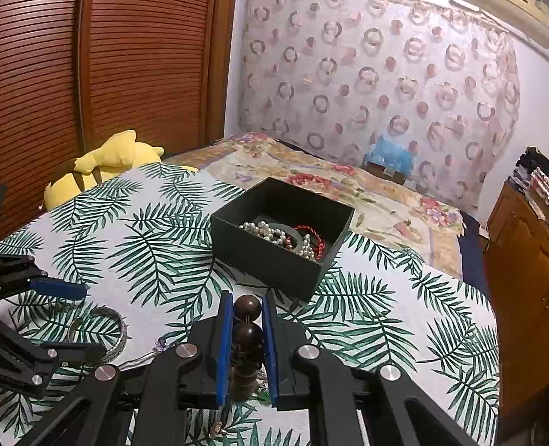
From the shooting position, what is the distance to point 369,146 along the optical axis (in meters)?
1.964

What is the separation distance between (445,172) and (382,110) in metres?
0.678

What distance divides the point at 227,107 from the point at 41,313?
98.09 inches

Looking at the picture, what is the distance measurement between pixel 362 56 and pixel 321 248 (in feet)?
6.389

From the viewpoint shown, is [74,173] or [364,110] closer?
[74,173]

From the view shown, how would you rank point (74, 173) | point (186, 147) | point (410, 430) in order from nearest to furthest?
point (410, 430), point (74, 173), point (186, 147)

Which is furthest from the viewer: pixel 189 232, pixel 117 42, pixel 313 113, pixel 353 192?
pixel 313 113

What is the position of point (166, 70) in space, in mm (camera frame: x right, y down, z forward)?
(-472, -709, 994)

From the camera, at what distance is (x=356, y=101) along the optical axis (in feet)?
6.042

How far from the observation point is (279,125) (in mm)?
2222

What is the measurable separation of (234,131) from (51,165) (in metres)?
1.924

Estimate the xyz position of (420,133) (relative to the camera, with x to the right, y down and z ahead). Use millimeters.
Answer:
(1129, -685, 1723)

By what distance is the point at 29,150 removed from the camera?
0.591 metres

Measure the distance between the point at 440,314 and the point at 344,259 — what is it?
0.498ft

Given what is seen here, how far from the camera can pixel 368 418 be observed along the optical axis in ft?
0.200

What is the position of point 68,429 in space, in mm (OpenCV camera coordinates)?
(-52, 54, 36)

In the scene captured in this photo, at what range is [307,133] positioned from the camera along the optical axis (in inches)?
84.24

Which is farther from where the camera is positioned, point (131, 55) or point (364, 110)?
point (364, 110)

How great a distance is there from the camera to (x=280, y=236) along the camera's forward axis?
336 millimetres

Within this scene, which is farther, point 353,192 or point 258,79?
point 258,79

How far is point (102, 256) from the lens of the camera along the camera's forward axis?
275 mm

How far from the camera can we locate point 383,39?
150.3cm

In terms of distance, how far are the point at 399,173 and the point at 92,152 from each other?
186.7cm
